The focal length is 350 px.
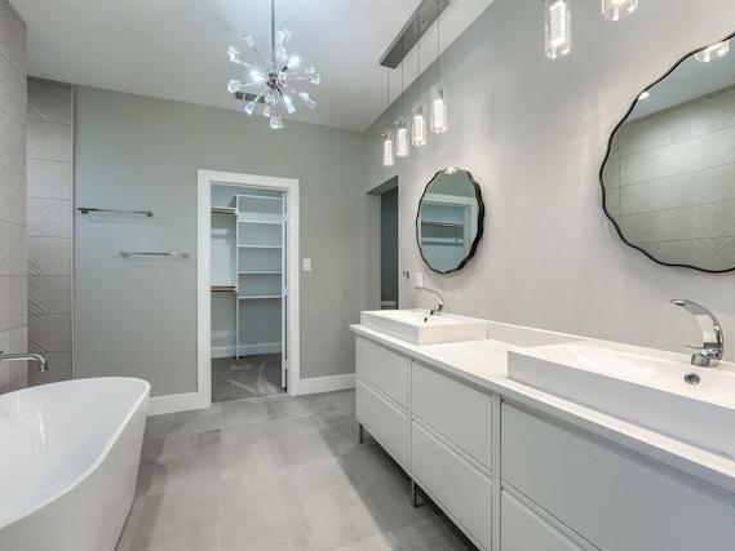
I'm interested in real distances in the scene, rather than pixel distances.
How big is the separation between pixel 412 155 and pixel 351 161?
1057mm

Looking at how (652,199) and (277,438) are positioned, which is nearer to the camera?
(652,199)

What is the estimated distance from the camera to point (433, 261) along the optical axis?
8.08 feet

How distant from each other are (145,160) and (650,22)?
3.33 metres

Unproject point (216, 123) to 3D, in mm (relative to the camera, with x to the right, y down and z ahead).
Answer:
(-1358, -1371, 3134)

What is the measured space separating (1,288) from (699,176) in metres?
3.08

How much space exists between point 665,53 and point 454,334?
4.44 ft

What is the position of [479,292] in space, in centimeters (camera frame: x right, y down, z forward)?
(66, 10, 203)

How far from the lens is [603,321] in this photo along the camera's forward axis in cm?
136

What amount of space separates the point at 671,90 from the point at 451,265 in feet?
4.38

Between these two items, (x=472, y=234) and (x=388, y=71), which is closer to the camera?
(x=472, y=234)

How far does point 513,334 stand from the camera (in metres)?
1.73

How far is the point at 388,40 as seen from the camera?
2.23 m

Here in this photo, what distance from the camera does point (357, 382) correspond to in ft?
7.90

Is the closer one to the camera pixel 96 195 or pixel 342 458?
pixel 342 458

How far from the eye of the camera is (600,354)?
121 cm

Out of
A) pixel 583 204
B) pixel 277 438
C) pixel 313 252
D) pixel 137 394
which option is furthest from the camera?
pixel 313 252

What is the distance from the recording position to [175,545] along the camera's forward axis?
152 centimetres

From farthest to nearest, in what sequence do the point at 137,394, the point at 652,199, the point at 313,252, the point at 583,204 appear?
the point at 313,252
the point at 137,394
the point at 583,204
the point at 652,199

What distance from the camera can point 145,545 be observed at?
4.98 ft

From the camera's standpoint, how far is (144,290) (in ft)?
9.61

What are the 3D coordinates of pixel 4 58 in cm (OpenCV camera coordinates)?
(-194, -116, 187)

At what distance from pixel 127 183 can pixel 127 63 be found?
889mm
